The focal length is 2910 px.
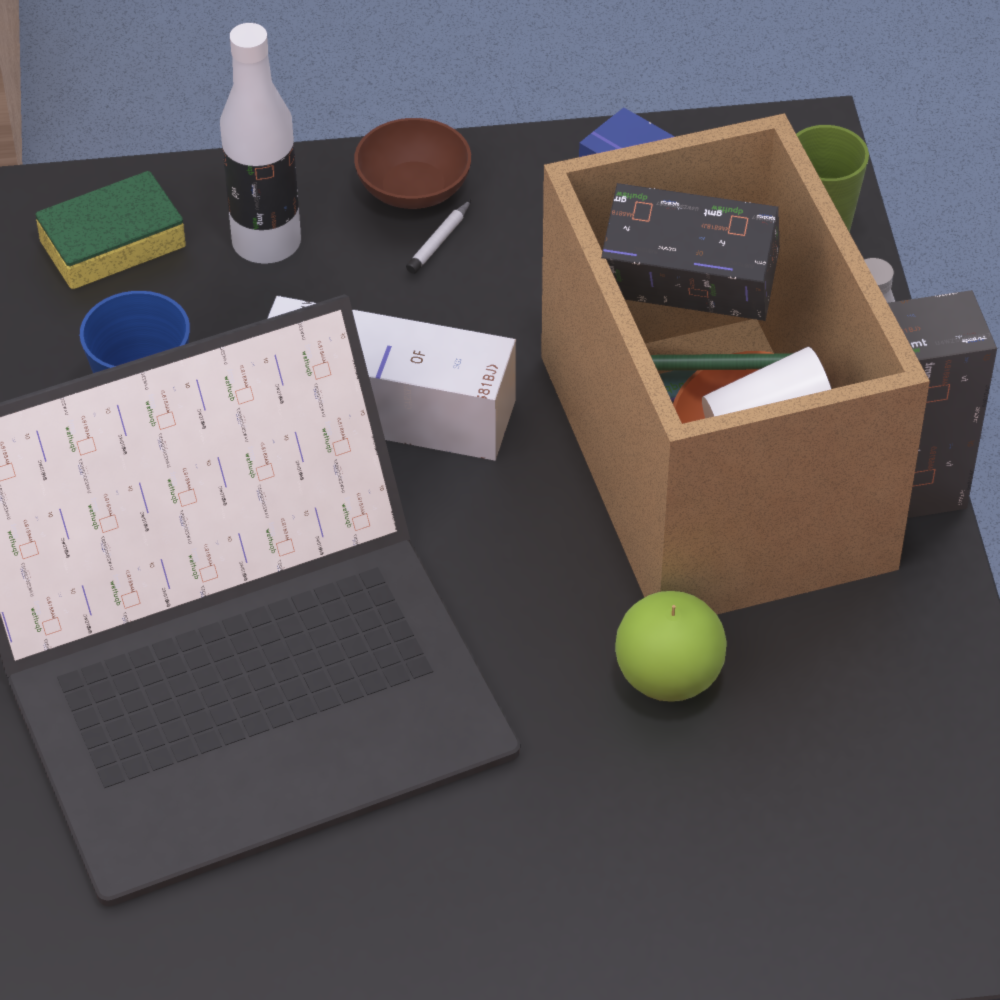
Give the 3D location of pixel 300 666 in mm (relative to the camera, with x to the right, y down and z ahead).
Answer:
(-152, 127, 2213)

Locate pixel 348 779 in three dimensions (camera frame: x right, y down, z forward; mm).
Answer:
(-112, 206, 2147)

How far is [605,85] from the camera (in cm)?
375.7

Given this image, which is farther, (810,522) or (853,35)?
(853,35)

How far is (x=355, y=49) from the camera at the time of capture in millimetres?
3803

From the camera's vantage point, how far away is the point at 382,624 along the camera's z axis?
224.0 centimetres

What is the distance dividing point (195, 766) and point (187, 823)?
5.0 cm

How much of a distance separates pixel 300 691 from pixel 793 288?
51.9 centimetres

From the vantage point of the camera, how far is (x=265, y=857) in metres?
2.118

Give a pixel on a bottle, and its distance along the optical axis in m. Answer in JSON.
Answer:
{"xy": [258, 155], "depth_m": 2.411}

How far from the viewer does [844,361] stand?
2258 mm

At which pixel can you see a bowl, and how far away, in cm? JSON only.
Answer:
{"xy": [412, 162], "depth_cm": 258.3}

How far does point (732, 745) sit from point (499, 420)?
1.131ft

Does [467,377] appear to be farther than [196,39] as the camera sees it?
No

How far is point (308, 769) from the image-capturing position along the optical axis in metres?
2.153

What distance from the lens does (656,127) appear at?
8.330ft

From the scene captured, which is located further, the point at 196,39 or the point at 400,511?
the point at 196,39

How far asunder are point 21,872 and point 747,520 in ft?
1.951

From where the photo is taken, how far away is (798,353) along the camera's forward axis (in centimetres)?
219.6
